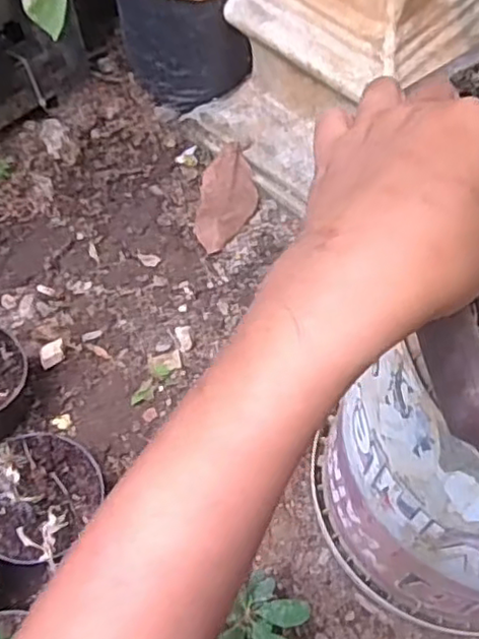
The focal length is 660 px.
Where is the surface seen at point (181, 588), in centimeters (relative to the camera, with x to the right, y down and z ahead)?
(-2.0, 9.0, 21.4)

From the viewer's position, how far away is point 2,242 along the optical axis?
874mm

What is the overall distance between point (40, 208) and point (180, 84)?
0.806ft

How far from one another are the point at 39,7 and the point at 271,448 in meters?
0.746

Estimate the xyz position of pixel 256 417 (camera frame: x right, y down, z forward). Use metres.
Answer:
(0.005, 0.031, 0.206)

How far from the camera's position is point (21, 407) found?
2.483 ft

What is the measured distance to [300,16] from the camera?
77.8 centimetres

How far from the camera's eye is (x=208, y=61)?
35.59 inches

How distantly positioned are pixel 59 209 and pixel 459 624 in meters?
0.690

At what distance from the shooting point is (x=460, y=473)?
1.214 ft

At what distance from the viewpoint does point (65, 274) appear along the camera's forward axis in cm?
85.0

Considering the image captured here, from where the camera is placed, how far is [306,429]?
209mm

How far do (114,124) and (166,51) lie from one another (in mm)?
126

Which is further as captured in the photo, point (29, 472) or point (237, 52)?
point (237, 52)

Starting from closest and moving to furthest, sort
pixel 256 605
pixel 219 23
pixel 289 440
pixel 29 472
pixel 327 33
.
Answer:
1. pixel 289 440
2. pixel 256 605
3. pixel 29 472
4. pixel 327 33
5. pixel 219 23

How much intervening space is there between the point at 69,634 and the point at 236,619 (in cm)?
32.0

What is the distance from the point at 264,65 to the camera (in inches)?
34.64

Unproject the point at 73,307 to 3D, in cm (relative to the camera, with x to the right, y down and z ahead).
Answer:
(-19.9, -1.1, 83.3)

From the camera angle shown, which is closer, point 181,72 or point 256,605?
point 256,605

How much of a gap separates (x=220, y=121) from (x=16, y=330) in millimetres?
392

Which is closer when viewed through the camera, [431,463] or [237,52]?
[431,463]

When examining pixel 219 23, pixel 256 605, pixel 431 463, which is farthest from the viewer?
pixel 219 23

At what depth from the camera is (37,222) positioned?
0.891 metres
